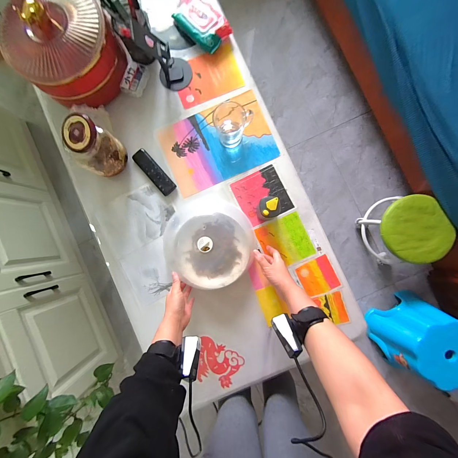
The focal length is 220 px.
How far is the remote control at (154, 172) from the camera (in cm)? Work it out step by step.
Edges: (136, 152), (172, 192)
Actual size across the view ≈ 15.3 cm
Size in pixels = √((172 − 136)² + (192 − 152)²) = 54 px
Depth = focal length × actual size ÷ size in pixels = 220 × 15.3 ÷ 54 = 62.3 cm
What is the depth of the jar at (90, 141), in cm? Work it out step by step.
Edges: (76, 106), (113, 176)
Actual size across the view ≈ 20.1 cm
Size in pixels = √((113 − 76)² + (176 − 106)²) = 79 px
Depth = focal length × actual size ÷ size in pixels = 220 × 20.1 ÷ 79 = 56.0 cm
